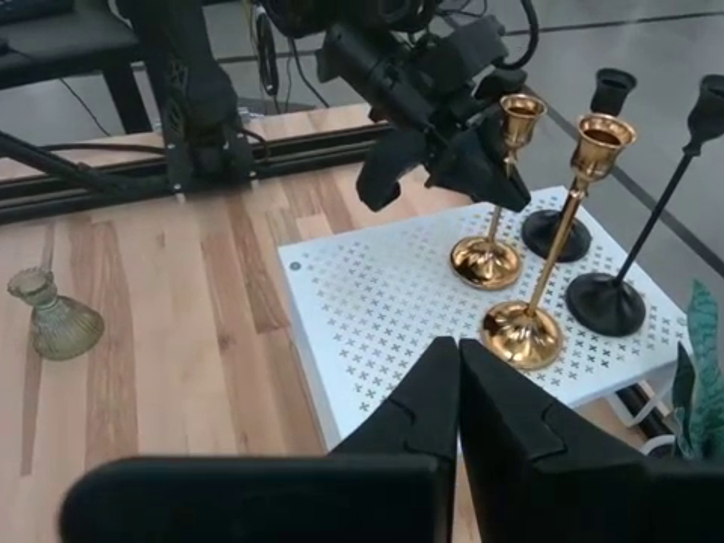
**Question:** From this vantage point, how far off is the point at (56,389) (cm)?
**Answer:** 54.0

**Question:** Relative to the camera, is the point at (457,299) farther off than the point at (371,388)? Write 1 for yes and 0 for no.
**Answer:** 1

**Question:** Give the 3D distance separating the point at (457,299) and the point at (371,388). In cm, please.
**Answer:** 11.4

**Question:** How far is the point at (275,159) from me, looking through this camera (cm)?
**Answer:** 80.1

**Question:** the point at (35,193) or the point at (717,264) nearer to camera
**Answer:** point at (35,193)

